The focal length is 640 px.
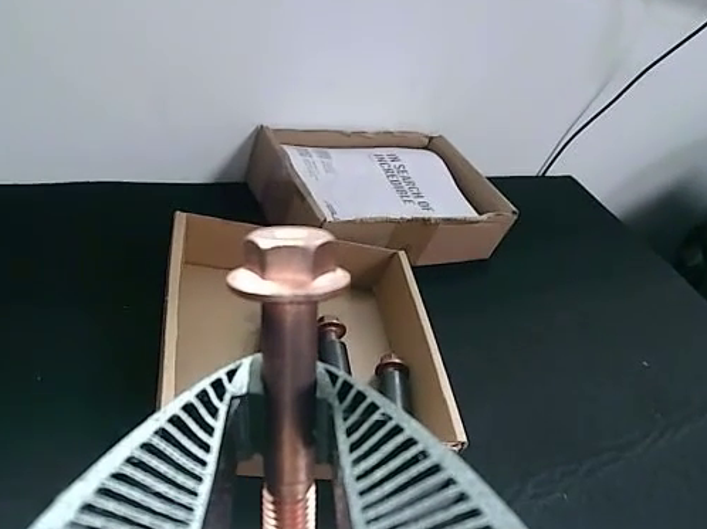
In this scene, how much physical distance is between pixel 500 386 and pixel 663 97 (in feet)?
1.470

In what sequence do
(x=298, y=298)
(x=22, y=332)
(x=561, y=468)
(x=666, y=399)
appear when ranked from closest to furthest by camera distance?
(x=298, y=298) → (x=22, y=332) → (x=561, y=468) → (x=666, y=399)

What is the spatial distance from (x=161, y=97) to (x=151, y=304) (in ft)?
0.470

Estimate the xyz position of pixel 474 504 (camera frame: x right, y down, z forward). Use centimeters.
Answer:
(1.6, 3.2, 8.7)

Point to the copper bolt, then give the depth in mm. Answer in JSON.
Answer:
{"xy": [287, 410], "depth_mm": 118}

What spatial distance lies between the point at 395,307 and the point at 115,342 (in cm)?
17.1

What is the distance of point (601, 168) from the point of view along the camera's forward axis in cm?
76.3

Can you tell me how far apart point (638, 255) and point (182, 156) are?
1.652 feet

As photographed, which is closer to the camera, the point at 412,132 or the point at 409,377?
the point at 409,377

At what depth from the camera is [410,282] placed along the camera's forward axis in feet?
1.343

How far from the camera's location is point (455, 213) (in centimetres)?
51.5

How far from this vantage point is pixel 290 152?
0.489 metres

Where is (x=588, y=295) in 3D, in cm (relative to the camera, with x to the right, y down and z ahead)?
(21.7, 2.9, 60.3)

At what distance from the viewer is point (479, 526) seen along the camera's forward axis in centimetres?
8.5

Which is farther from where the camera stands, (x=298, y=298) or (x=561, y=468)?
(x=561, y=468)

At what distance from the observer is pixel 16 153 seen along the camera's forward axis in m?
0.402

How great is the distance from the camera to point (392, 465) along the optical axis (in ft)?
0.315

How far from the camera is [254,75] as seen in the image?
1.472 feet
